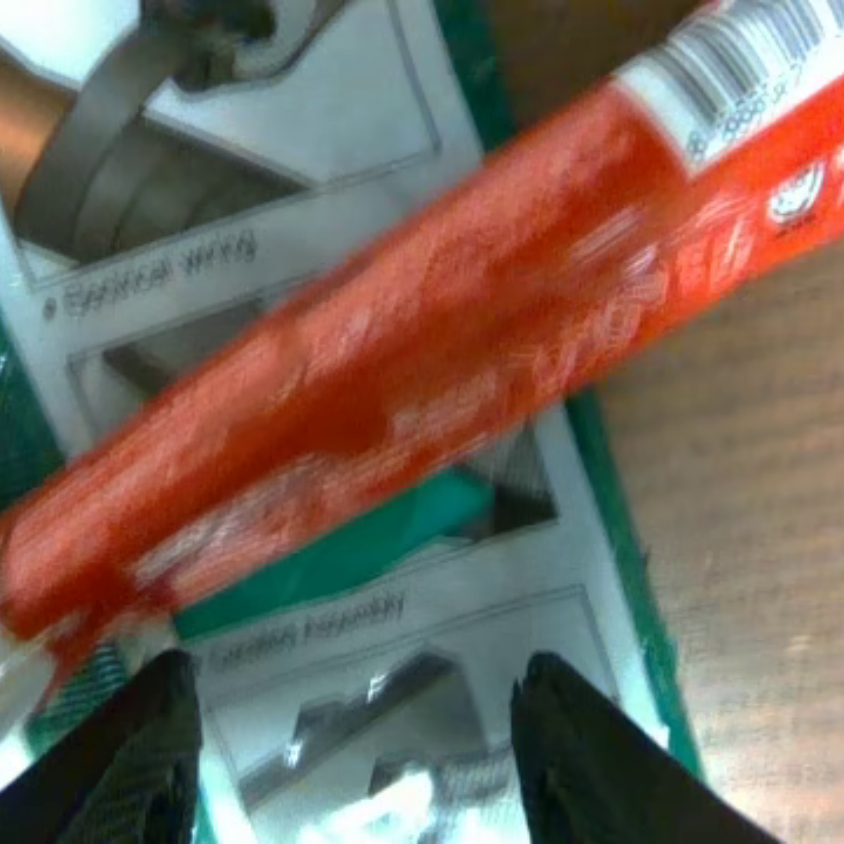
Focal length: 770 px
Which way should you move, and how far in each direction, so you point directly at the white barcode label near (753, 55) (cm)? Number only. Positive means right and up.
+3.9, +7.2

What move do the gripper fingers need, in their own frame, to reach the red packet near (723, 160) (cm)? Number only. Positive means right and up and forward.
+3.6, +6.3, +0.5

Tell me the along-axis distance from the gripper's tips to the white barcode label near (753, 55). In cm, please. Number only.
0.8

